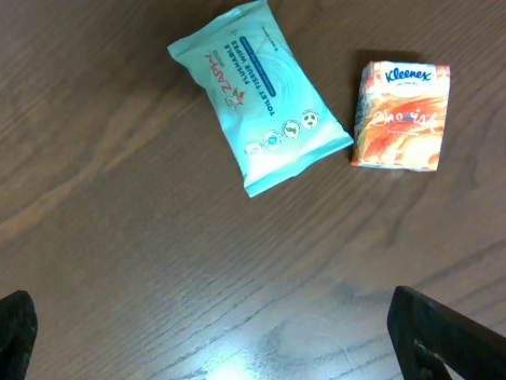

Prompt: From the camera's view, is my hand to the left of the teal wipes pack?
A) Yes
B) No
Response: A) Yes

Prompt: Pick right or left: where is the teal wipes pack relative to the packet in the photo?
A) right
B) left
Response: B) left

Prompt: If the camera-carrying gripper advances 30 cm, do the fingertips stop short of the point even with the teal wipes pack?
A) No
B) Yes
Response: A) No

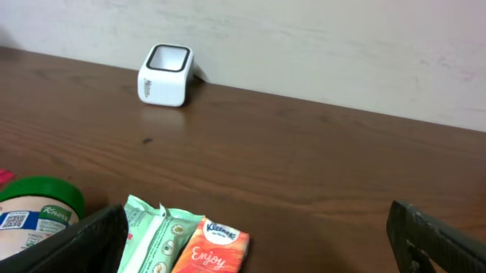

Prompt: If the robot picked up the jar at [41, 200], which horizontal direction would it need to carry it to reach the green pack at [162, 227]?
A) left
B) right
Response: B) right

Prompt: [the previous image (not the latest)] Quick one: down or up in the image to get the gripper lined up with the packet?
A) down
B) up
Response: B) up

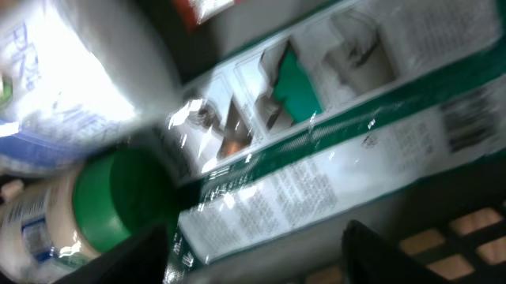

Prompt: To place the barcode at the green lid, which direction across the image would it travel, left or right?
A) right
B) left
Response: B) left

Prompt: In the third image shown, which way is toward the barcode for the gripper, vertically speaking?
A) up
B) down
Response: A) up

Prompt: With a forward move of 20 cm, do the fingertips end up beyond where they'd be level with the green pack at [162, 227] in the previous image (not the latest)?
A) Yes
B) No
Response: A) Yes

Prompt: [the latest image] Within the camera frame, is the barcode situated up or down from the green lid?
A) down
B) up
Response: B) up

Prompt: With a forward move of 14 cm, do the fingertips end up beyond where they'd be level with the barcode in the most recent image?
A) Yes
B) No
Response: A) Yes

